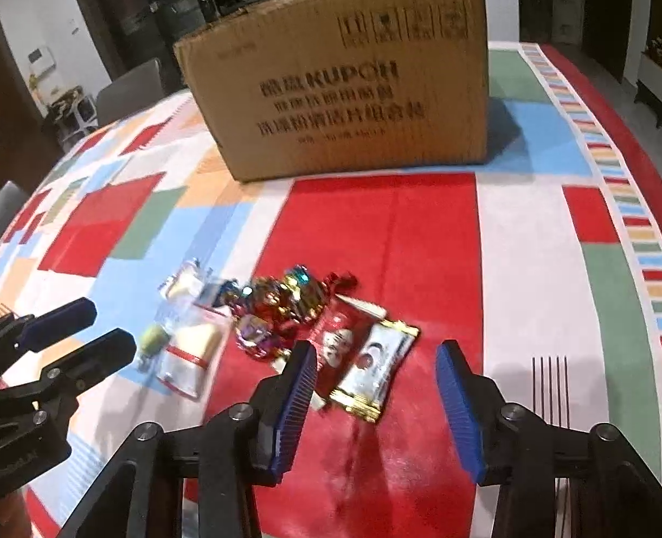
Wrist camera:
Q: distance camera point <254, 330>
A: about 8 inches
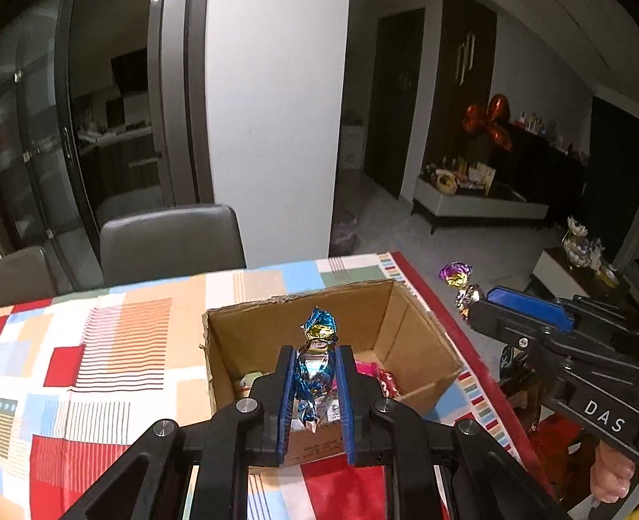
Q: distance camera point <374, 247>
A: about 79 inches
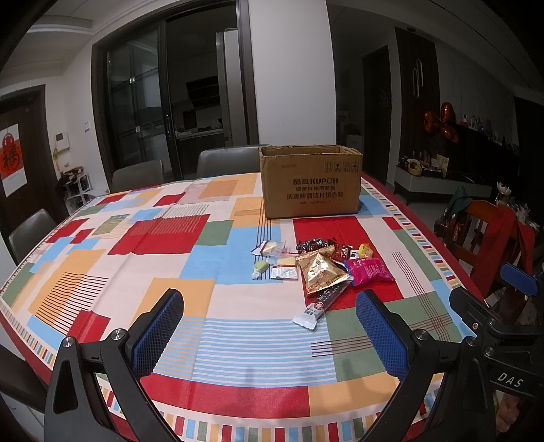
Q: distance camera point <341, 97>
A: about 127 inches
